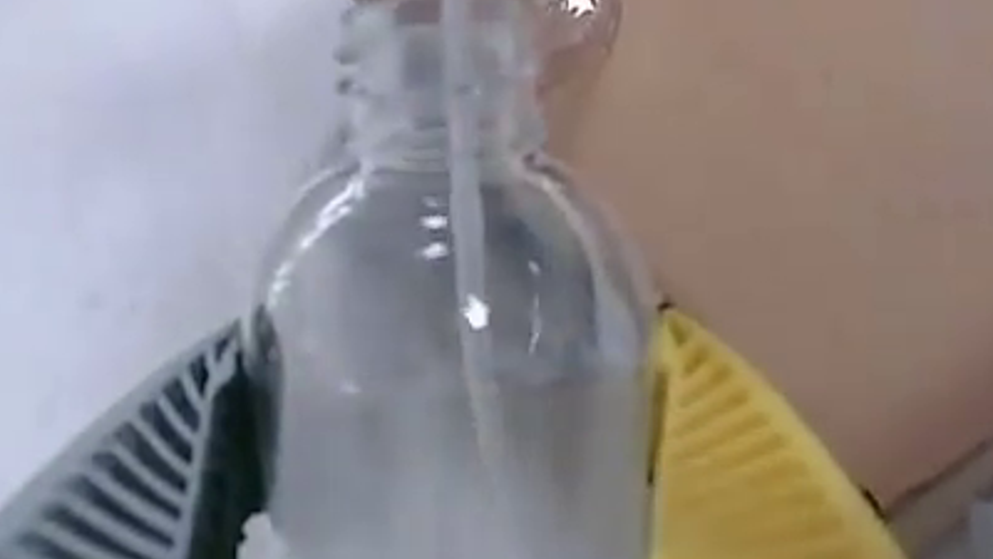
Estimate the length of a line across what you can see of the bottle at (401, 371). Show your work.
Actual size ≈ 4.8 cm
Endpoints: (259, 371), (644, 371)
Apparent size = 644 − 259 = 385 px
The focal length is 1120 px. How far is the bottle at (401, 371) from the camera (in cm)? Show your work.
Depth = focal length × actual size / apparent size = 1120 × 4.8 / 385 = 14.0 cm
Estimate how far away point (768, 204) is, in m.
0.209
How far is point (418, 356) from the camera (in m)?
0.137
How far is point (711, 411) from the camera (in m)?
0.133
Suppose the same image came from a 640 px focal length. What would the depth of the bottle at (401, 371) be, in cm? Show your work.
Depth = focal length × actual size / apparent size = 640 × 4.8 / 385 = 8.0 cm
